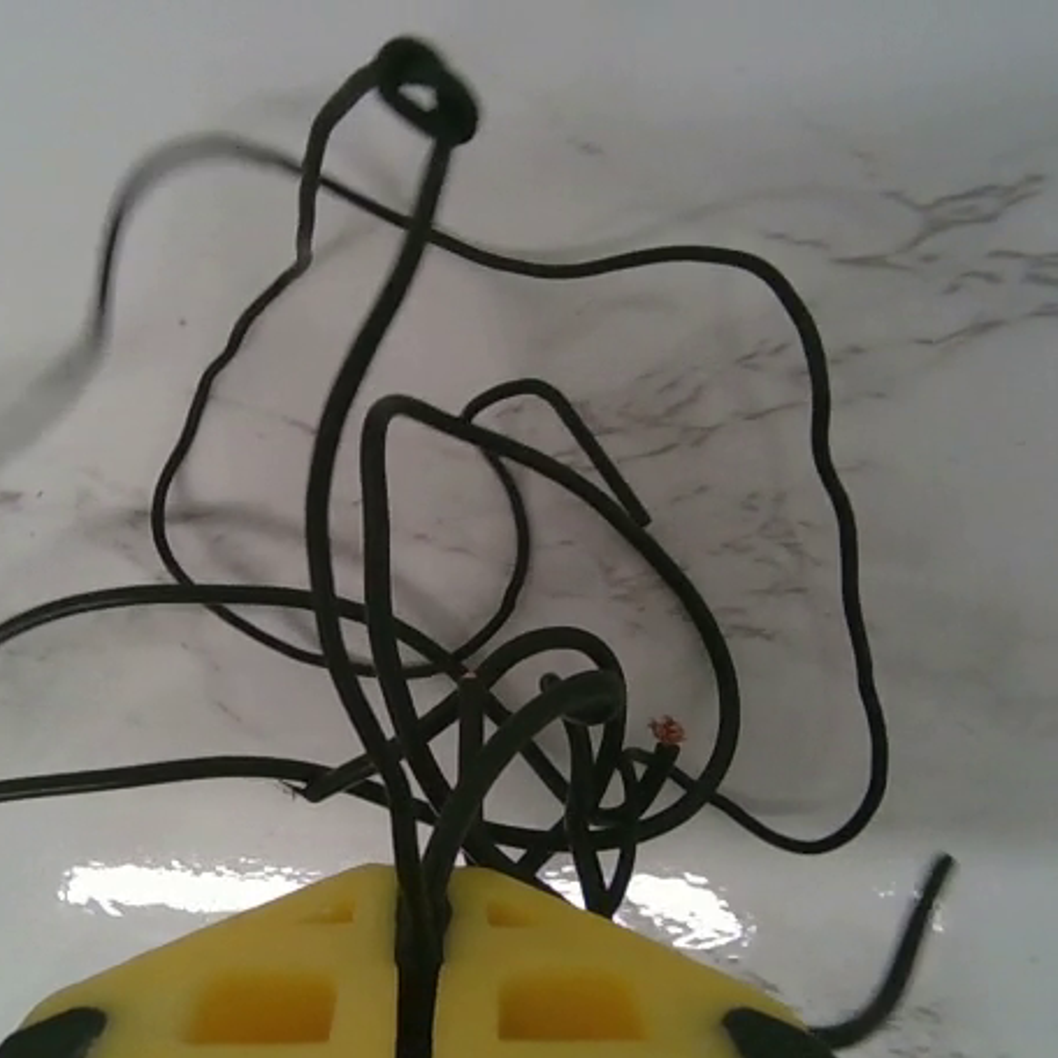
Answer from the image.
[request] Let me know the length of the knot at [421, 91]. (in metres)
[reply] 0.017 metres.
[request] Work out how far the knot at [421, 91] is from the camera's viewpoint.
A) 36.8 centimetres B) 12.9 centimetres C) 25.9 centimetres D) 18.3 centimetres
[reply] B) 12.9 centimetres
